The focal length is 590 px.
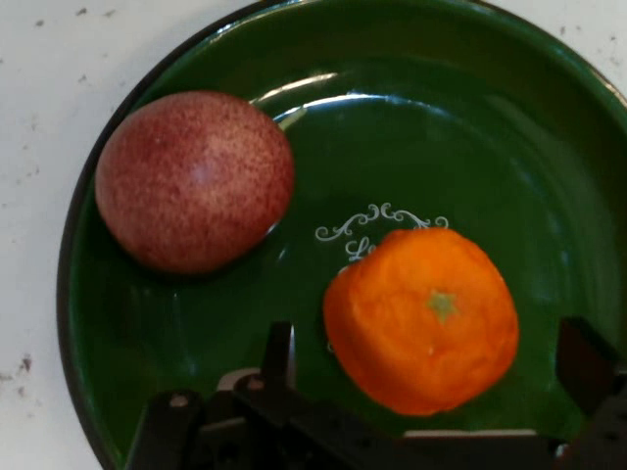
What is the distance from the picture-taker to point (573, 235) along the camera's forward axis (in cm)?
24.2

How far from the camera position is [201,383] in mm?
223

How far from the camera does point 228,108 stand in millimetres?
195

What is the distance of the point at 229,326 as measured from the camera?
0.229 m

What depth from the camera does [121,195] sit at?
185 mm

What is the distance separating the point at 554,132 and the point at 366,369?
0.128 meters

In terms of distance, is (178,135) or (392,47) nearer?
(178,135)

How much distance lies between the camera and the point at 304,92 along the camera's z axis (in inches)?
9.81

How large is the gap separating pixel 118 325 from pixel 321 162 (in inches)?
4.01

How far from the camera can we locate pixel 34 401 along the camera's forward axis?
0.222 metres

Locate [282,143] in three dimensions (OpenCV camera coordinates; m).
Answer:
(-0.011, -0.031, 0.203)

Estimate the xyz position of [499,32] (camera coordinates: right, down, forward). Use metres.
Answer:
(0.073, -0.080, 0.237)

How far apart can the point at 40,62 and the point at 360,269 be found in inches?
6.45

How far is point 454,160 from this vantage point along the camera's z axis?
249 mm

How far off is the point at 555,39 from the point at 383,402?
0.157 meters

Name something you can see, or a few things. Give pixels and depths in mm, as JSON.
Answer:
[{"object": "red fruit", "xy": [194, 180], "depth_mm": 181}, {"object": "mandarin", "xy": [421, 317], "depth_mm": 185}]

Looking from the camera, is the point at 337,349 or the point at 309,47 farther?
the point at 309,47

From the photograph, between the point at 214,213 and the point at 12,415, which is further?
the point at 12,415
